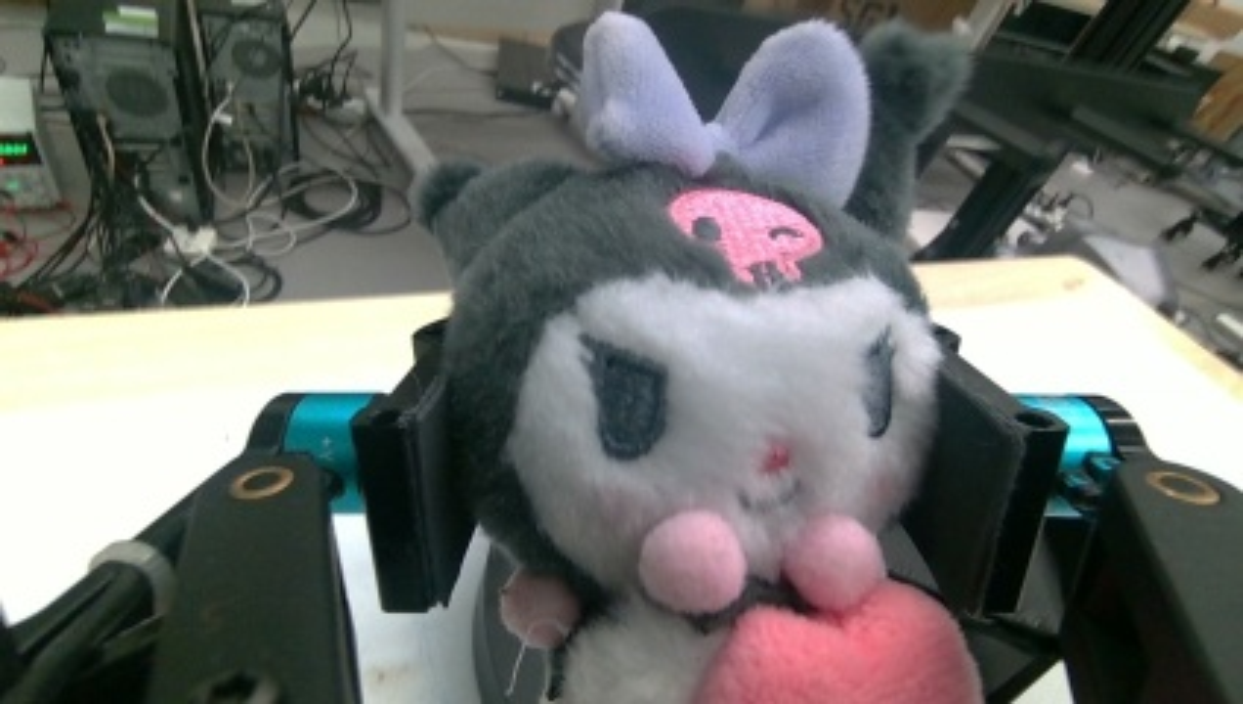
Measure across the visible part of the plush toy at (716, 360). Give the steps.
Real size ≈ 6.6 cm
Opposite edges: (447, 367), (939, 355)
Size in pixels = √((939 - 447)² + (367 - 355)²) = 492 px
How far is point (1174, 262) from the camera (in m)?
2.65
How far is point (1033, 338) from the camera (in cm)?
47.3
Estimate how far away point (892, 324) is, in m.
0.08
